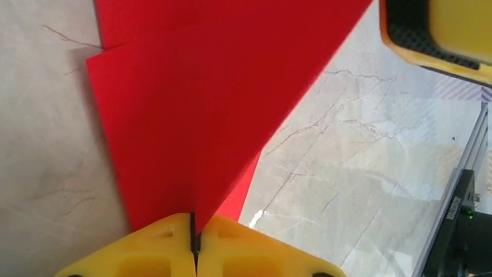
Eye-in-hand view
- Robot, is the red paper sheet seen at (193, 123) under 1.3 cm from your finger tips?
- no
